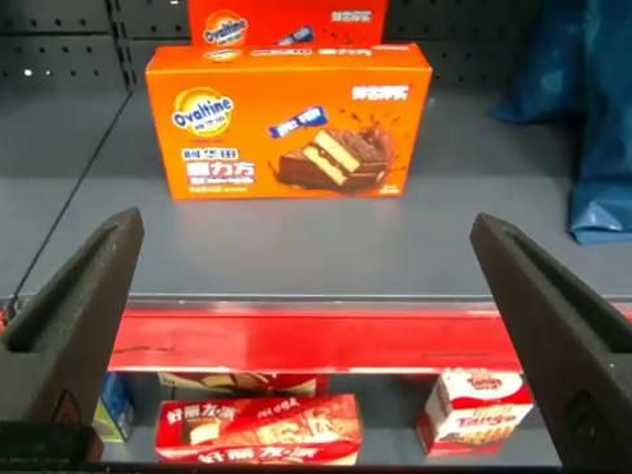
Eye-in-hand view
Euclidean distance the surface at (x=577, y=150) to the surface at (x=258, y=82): 322 mm
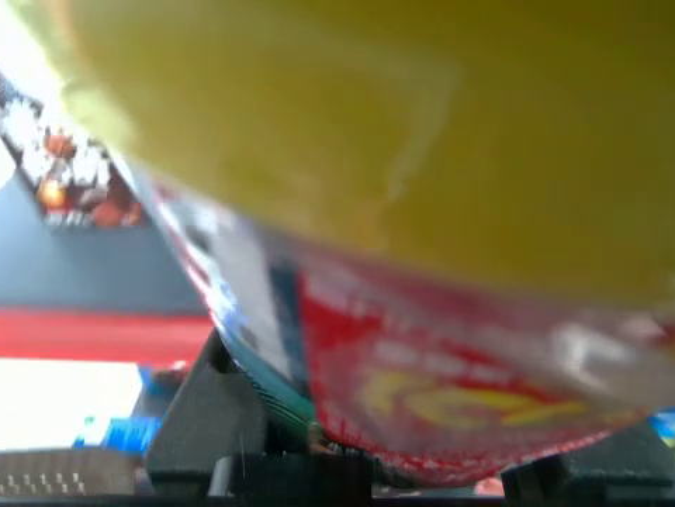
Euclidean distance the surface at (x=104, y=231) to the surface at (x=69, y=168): 60 mm
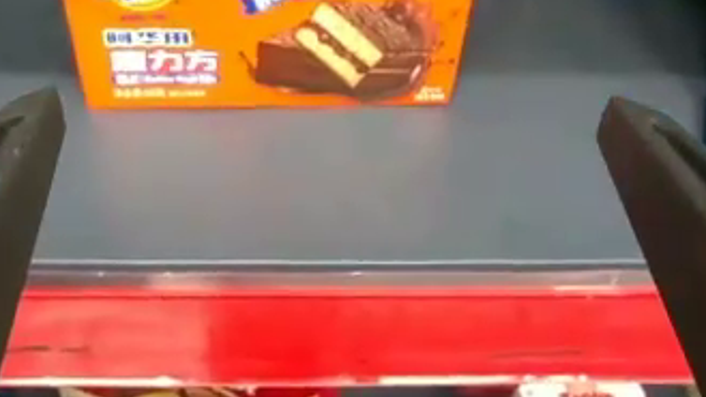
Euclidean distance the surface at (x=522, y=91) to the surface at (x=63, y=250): 239 mm
